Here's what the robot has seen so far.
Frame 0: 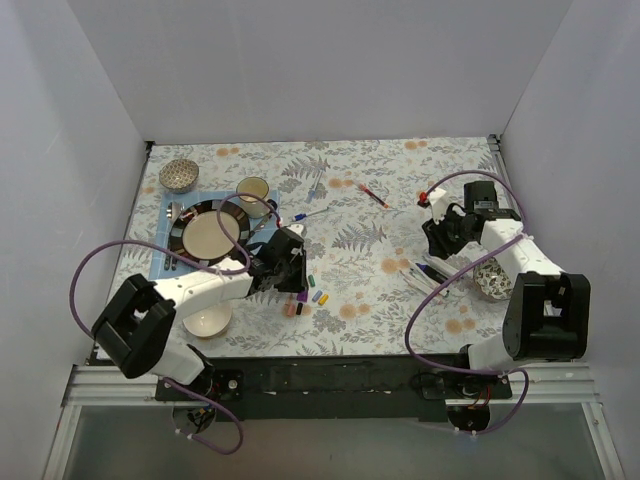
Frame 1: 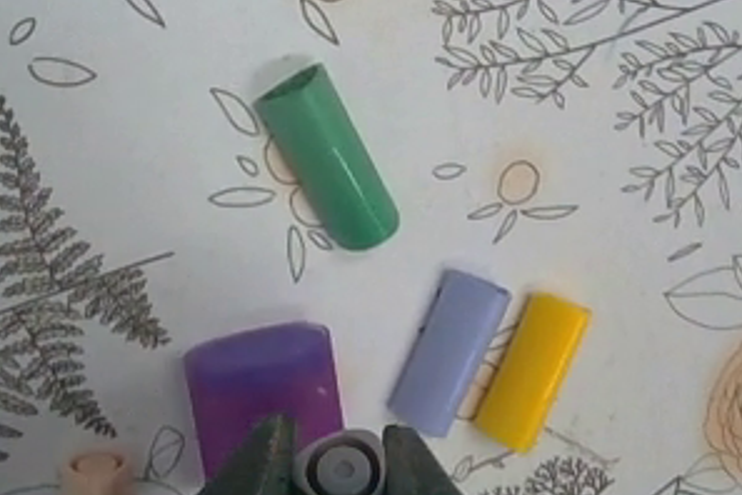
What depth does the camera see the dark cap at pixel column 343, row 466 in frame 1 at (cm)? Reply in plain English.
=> The camera sees the dark cap at pixel column 343, row 466 in frame 1 at a depth of 12.3 cm.
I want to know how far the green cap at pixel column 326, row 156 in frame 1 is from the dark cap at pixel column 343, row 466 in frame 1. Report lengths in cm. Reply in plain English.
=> The segment joining the green cap at pixel column 326, row 156 in frame 1 and the dark cap at pixel column 343, row 466 in frame 1 has a length of 6.0 cm.
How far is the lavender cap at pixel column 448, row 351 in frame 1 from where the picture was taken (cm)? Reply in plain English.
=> The lavender cap at pixel column 448, row 351 in frame 1 lies at roughly 18.5 cm from the camera.
